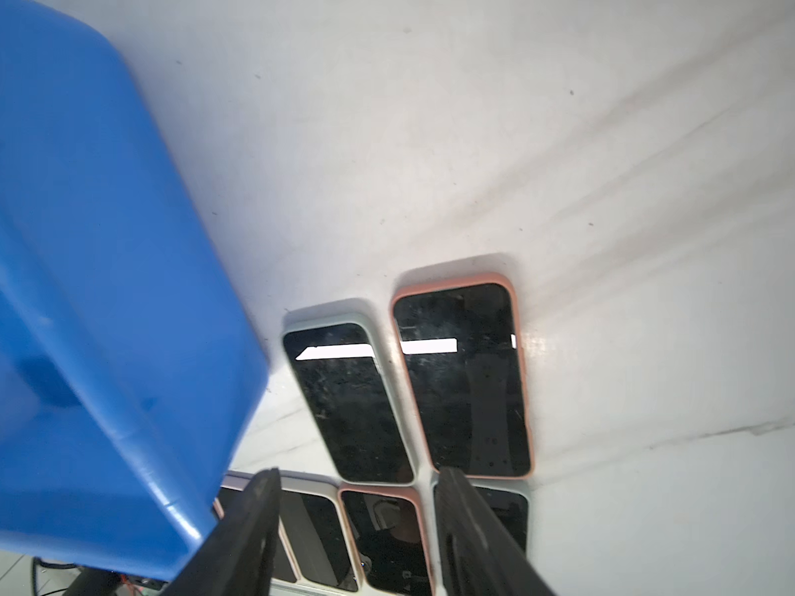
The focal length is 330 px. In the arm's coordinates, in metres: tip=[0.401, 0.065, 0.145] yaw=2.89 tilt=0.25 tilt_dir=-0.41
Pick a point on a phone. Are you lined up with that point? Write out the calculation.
Phone: pixel (455, 319)
Going straight down, the gripper lands at: (413, 302)
Gap right in the image ≈ 0.026 m
Gap up in the image ≈ -0.009 m
Image right, in the arm's axes = (cos(yaw), sin(yaw)) = (cos(2.89), sin(2.89)) = (-0.969, 0.249)
Image up, in the arm's axes = (-sin(yaw), cos(yaw)) = (-0.249, -0.969)
Move = gap right × image right + gap up × image up = 0.026 × (-0.969, 0.249) + (-0.009) × (-0.249, -0.969) = (-0.023, 0.015) m
Goal = tip + move = (0.401, 0.065) + (-0.023, 0.015) = (0.378, 0.080) m
Distance to move = √((-0.023)² + 0.015²) = 0.027 m
Lined up (within 0.02 m)? 0.027 ≥ 0.02, so no
